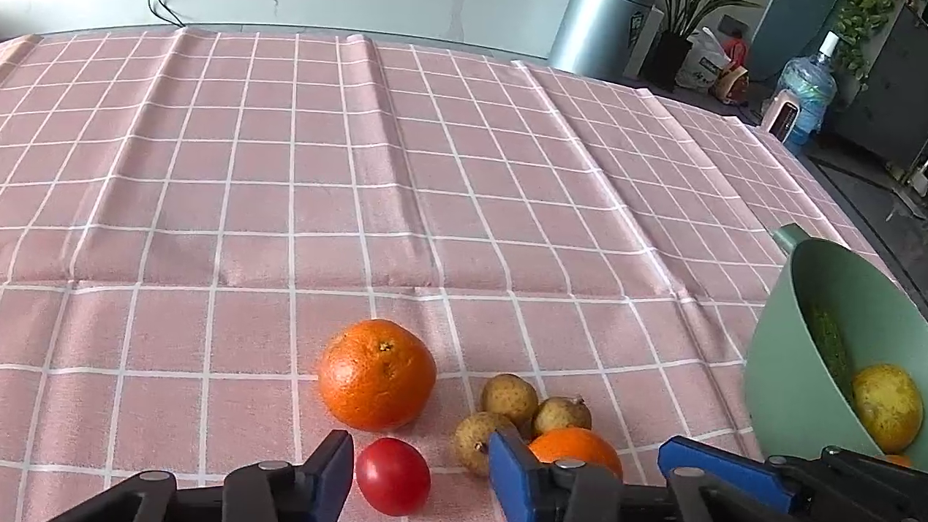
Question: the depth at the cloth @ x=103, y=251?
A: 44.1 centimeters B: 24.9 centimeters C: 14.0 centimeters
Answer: B

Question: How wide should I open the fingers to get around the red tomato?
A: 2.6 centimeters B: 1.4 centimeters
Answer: A

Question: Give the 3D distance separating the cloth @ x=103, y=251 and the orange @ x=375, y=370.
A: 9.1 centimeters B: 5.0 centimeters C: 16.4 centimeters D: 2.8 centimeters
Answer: C

